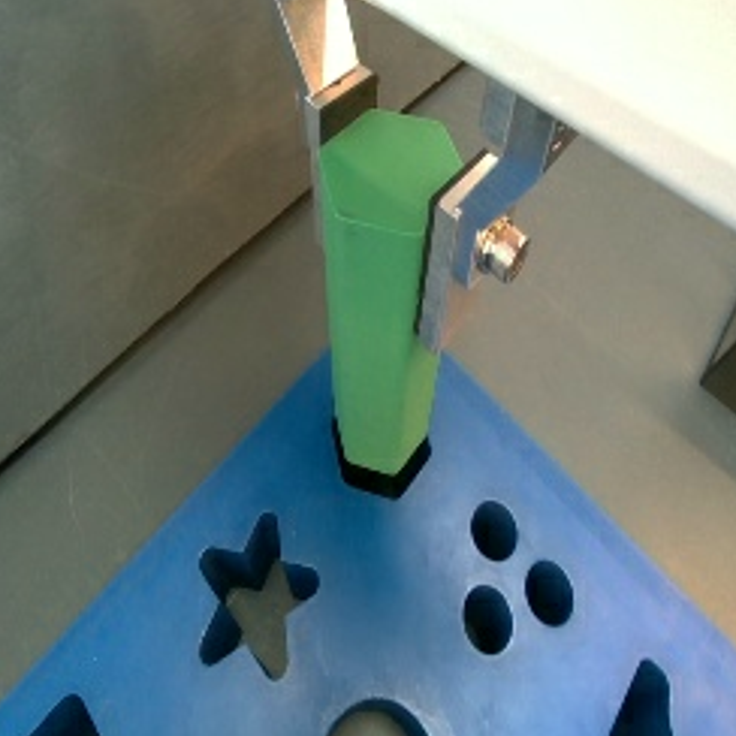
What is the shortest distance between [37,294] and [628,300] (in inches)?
13.43

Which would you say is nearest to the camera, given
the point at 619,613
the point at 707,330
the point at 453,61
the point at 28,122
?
the point at 619,613

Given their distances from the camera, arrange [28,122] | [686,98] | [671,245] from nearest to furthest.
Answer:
[686,98] < [28,122] < [671,245]

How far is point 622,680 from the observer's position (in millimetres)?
167

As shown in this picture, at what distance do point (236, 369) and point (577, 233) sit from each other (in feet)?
0.775

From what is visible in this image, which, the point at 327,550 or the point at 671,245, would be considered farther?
the point at 671,245

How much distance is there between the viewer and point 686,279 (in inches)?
12.34

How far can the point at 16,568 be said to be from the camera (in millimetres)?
218

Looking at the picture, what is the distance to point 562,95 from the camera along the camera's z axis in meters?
0.073

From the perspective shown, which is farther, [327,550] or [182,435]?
[182,435]

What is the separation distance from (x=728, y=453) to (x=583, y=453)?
0.082m

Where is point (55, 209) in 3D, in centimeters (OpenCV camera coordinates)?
(-15.9, -6.1, 23.5)

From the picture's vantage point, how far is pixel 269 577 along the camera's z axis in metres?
0.220

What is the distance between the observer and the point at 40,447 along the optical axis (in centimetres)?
24.3

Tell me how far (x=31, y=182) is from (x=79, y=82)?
4.5 centimetres

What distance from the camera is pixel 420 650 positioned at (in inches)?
6.62

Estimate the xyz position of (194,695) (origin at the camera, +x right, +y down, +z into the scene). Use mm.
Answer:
(-59, 84, 159)

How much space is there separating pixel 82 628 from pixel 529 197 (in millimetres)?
320

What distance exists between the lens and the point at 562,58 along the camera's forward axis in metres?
0.071

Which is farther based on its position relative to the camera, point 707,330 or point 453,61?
point 453,61

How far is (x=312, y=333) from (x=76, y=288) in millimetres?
127

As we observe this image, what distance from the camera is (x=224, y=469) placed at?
0.193 metres

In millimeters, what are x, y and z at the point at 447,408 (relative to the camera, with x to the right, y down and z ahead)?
(35, 13, 209)
